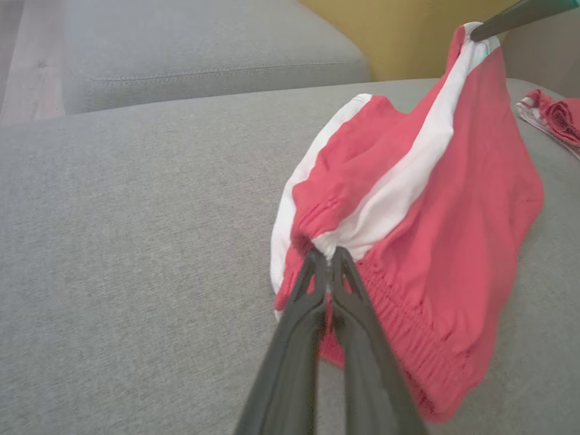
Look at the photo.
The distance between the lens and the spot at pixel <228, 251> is 0.206 m.
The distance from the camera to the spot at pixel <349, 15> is 0.703 m.
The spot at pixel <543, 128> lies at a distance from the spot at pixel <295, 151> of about 0.352 m.
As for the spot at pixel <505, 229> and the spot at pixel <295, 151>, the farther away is the spot at pixel <295, 151>.
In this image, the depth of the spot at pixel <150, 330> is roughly 0.171 m.
